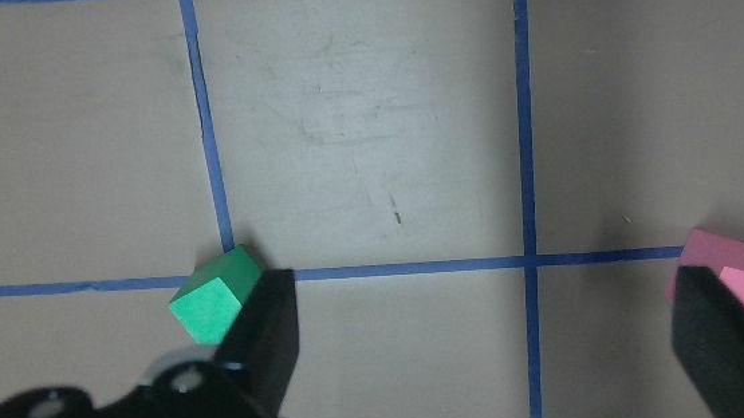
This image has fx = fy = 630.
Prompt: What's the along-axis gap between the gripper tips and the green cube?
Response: approx. 0.266 m

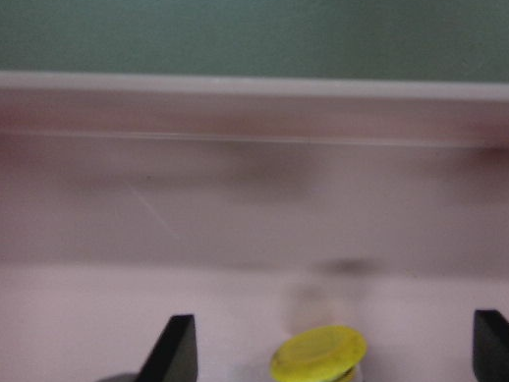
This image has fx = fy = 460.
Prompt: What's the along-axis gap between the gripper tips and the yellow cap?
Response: approx. 0.010 m

